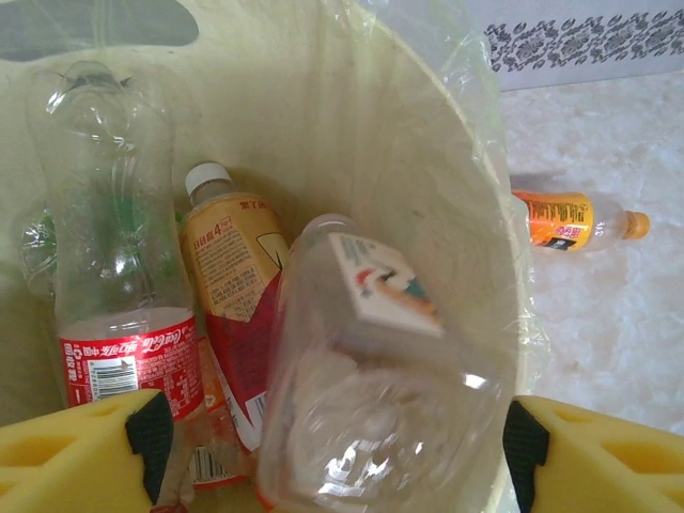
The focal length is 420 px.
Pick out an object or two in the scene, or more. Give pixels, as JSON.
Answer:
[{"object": "crushed clear plastic bottle", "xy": [374, 395]}]

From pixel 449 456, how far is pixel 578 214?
1.254ft

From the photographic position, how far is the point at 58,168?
0.188 metres

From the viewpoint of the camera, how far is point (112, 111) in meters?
0.191

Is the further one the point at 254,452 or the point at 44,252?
the point at 44,252

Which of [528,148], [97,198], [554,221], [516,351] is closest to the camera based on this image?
[516,351]

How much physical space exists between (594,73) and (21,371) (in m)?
0.680

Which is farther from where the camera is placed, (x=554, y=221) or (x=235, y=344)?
(x=554, y=221)

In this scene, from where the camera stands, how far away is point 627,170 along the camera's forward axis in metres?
0.520

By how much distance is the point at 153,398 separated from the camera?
8.6 centimetres

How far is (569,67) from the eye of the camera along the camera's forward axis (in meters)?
0.520

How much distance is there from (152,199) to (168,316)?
57 millimetres

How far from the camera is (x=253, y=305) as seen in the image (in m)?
0.216

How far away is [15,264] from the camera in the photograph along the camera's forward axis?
250mm

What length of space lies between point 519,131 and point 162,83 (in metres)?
0.444

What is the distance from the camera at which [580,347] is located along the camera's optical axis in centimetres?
43.9

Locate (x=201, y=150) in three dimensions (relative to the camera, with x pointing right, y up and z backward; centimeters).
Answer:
(-8.4, 6.9, -26.4)

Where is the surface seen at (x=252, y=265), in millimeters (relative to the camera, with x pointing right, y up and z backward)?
(-44, -3, -224)
